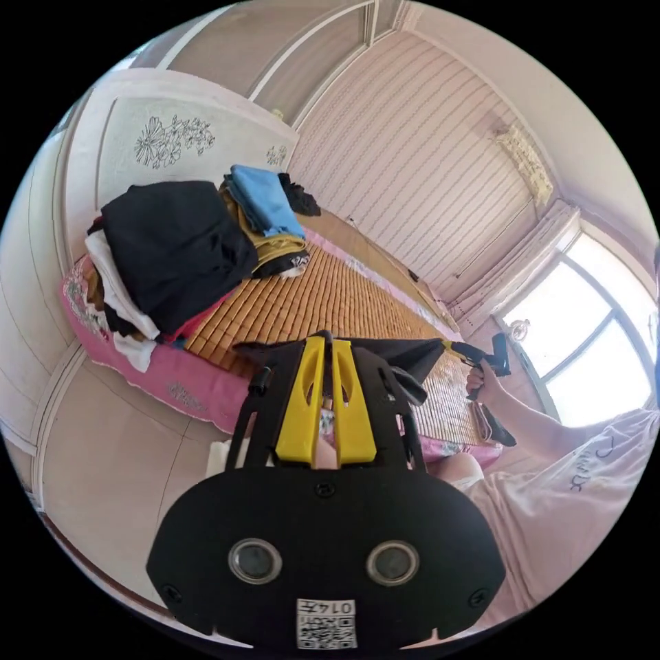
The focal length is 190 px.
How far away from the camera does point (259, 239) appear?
0.491 metres
